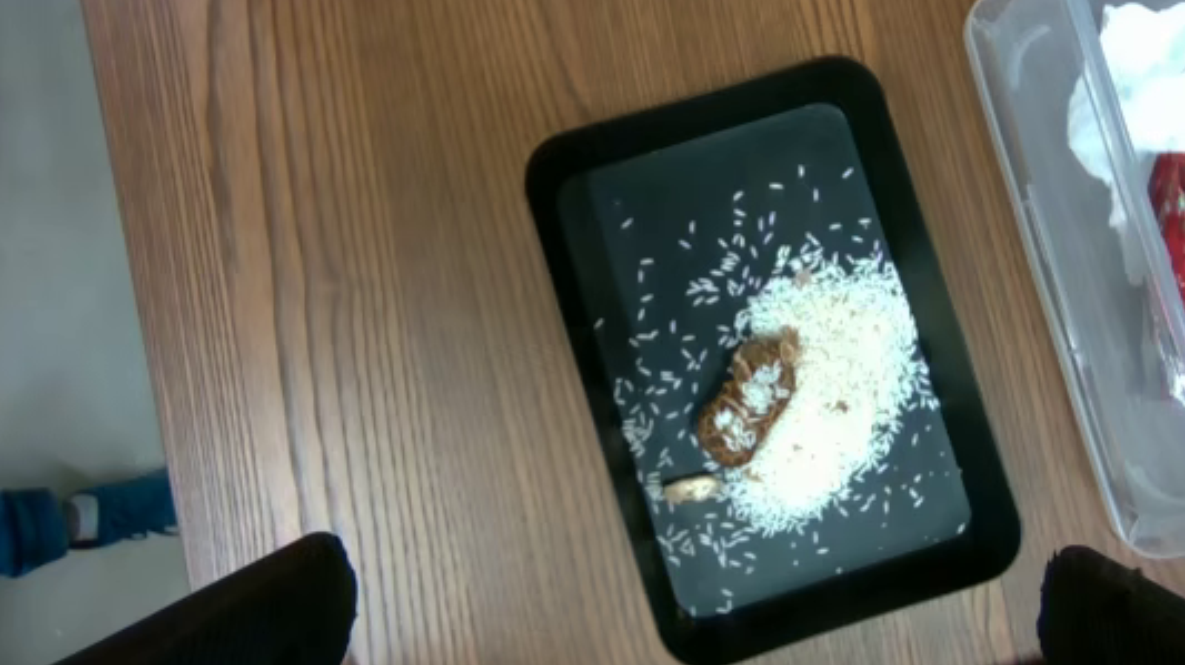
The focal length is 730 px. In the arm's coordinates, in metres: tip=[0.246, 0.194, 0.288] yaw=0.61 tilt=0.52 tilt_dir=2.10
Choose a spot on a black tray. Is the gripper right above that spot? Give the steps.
Black tray: at (656, 165)
Spot straight below the gripper: (672, 416)
Offset right in the image ≈ -0.011 m
Offset up in the image ≈ 0.136 m
Image right, in the arm's axes = (cos(yaw), sin(yaw)) = (cos(0.61), sin(0.61)) = (0.820, 0.573)
Image up, in the arm's axes = (-sin(yaw), cos(yaw)) = (-0.573, 0.820)
Move = offset right · image right + offset up · image up = -0.011 · (0.820, 0.573) + 0.136 · (-0.573, 0.820) = (-0.087, 0.105) m
New position = tip + move = (0.246, 0.194) + (-0.087, 0.105) = (0.159, 0.299) m
Length of the move = √((-0.087)² + 0.105²) = 0.136 m
Lined up (within 0.02 m)? 0.136 ≥ 0.02, so no
